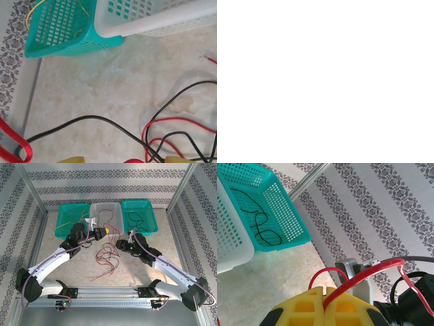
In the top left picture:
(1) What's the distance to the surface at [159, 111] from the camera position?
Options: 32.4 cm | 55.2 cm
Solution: 32.4 cm
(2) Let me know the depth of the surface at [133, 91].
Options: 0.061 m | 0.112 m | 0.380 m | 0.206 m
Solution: 0.380 m
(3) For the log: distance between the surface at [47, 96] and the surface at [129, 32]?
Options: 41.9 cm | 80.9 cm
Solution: 41.9 cm
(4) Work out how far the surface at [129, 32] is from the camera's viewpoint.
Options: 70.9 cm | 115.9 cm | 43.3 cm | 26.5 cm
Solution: 26.5 cm
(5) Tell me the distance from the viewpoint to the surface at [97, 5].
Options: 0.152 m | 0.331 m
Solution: 0.331 m
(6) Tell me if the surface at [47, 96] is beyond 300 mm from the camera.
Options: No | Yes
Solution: Yes
